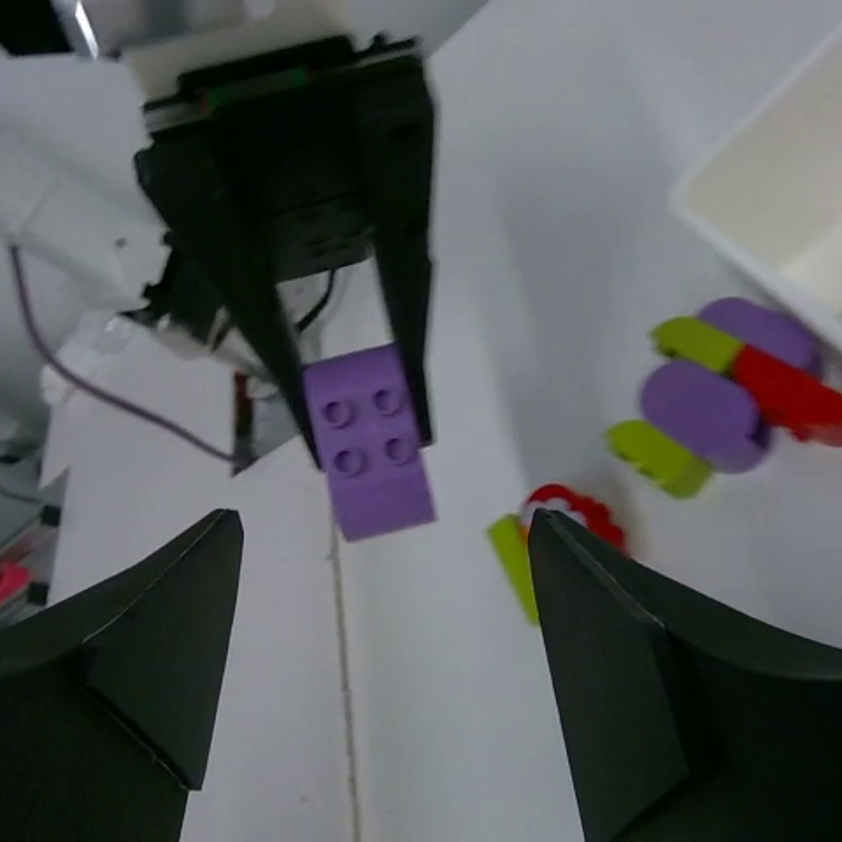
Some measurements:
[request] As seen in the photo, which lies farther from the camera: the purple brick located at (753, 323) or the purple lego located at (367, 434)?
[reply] The farther one is the purple brick.
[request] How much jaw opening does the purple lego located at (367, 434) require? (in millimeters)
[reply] Around 32 mm across.
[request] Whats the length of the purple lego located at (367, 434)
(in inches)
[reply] Estimated 2.3 in.
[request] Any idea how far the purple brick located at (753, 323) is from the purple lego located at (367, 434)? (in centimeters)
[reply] It comes to 22.1 cm.
